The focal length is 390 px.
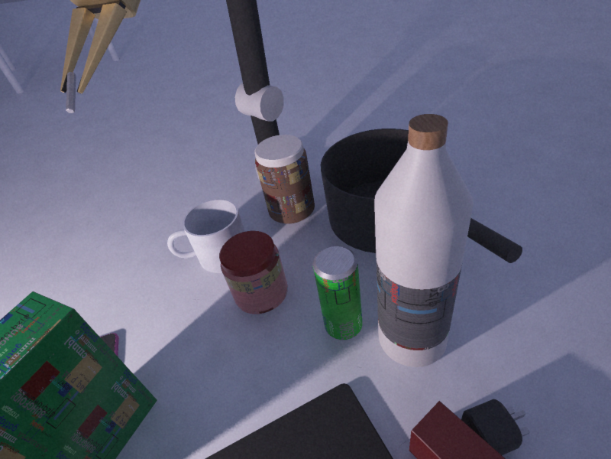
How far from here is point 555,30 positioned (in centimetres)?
120.6

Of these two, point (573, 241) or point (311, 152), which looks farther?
point (311, 152)

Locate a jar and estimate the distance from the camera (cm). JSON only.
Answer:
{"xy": [253, 271], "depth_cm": 52.0}

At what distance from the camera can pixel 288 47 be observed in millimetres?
1442

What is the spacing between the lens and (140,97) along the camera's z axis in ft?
4.233

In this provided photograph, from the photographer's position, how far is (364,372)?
0.493m

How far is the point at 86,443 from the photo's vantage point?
1.364ft

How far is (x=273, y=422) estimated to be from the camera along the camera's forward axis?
17.80 inches

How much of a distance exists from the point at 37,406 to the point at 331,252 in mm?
326

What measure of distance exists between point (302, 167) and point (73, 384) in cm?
43.3

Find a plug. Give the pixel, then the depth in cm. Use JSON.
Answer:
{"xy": [496, 425], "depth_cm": 38.8}

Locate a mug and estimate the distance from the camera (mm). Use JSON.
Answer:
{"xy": [205, 224], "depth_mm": 686}

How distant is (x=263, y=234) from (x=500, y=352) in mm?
345

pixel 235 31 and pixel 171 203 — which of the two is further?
pixel 171 203

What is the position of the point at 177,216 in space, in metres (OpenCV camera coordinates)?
(-0.257, -0.025, 0.786)

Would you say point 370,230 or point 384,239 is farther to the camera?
point 370,230

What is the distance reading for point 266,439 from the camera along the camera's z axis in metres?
0.440

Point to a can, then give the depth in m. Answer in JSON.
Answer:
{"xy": [339, 291], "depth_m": 0.456}

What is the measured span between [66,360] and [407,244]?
340 mm

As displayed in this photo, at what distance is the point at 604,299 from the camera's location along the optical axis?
51.9 centimetres

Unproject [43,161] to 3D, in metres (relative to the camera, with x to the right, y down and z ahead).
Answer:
(-0.701, -0.181, 1.048)
